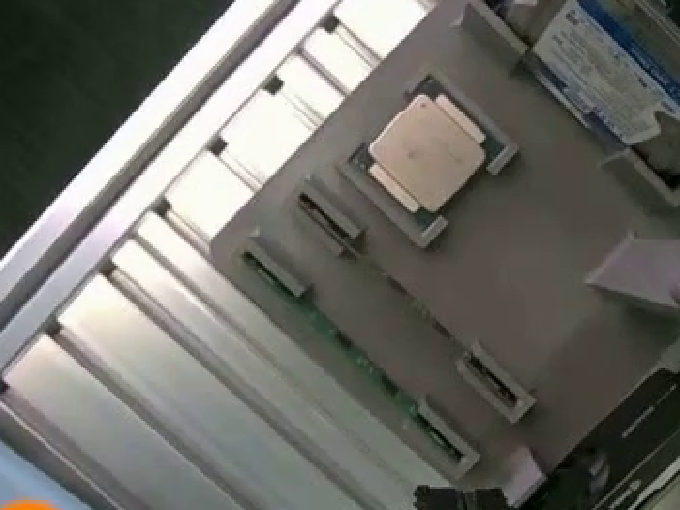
Input: What distance separates the point at [615, 192] from the camera?
(A) 35 cm
(B) 16 cm
Output: A
Input: what's the real distance the grey holder tray at [549, 289] to the hard drive at [646, 64]
(A) 27 cm
(B) 7 cm
(C) 14 cm
Output: C
Input: Using depth, how far is the point at [310, 340] from the silver processor chip at [429, 152]?
(A) 6 cm
(B) 32 cm
(C) 11 cm
(D) 18 cm
Output: C
Input: Does the hard drive at [646, 64] or the grey holder tray at [549, 289] sit farther from the camera?
(A) the hard drive
(B) the grey holder tray
Output: B
Input: What depth does the camera see the point at [310, 340] at?
(A) 9 cm
(B) 18 cm
(C) 37 cm
Output: C
